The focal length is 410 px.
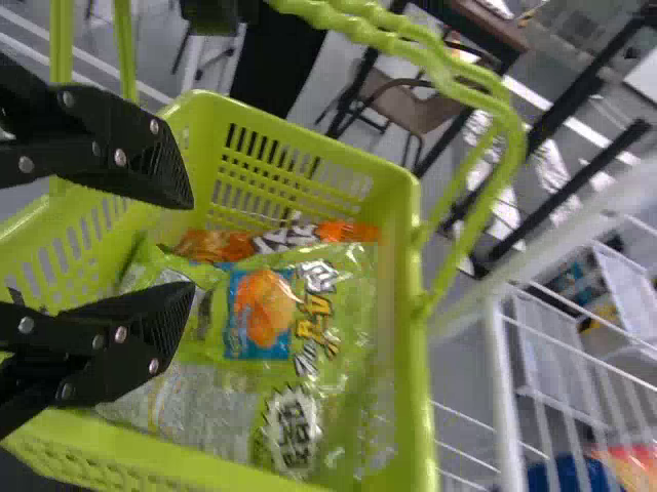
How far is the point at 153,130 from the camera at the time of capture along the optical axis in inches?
5.54

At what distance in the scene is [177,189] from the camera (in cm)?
16.0

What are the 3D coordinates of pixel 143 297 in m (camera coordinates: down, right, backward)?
(0.021, -0.073, -0.156)

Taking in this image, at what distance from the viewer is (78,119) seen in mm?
112

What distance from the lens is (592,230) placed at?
236 mm

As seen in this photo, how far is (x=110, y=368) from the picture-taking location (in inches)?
5.16

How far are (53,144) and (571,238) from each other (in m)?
0.260

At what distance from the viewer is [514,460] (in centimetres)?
20.9

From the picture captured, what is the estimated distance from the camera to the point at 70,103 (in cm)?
10.9

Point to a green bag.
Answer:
(339,338)

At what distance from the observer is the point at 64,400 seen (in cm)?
11.5

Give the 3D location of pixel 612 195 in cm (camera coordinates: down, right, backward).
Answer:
(-2.7, 15.7, -22.6)

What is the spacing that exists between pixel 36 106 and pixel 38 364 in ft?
0.235

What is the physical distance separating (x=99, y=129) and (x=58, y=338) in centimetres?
6.1

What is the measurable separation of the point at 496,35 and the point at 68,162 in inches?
43.21
